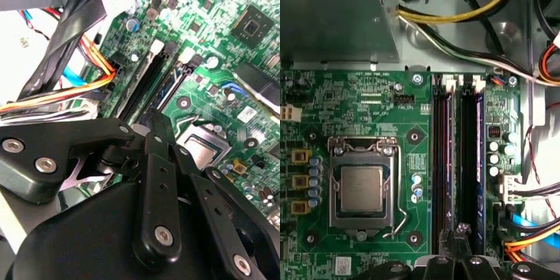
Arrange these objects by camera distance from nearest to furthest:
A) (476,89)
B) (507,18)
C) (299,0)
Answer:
(299,0), (476,89), (507,18)

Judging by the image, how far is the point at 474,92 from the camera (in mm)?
190

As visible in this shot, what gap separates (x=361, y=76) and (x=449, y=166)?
0.093 metres

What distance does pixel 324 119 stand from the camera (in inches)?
8.14

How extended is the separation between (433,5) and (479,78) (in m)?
0.072

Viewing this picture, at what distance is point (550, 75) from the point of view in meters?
0.185

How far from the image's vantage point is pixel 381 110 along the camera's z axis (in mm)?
207

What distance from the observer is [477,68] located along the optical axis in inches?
8.30

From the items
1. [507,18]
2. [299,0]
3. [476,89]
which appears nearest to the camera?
[299,0]

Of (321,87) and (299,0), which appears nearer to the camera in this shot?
(299,0)

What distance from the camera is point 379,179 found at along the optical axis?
20.0 centimetres

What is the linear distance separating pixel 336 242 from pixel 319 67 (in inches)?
5.23

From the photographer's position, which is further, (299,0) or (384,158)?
(384,158)

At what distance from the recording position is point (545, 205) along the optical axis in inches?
8.36

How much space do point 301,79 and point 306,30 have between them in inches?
1.99

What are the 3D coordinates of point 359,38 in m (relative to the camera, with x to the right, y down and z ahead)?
(-0.036, -0.062, 0.167)

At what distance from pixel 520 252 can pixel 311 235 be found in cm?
14.7

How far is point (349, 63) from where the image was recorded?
21.3 cm

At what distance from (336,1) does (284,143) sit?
12.3 centimetres

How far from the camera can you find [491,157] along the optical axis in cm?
19.4

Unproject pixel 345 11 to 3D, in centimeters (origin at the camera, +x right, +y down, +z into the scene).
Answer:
(-3.6, -6.2, 13.3)

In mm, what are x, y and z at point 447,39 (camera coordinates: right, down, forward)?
(22, -80, 216)

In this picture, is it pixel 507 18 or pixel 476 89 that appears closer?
pixel 476 89
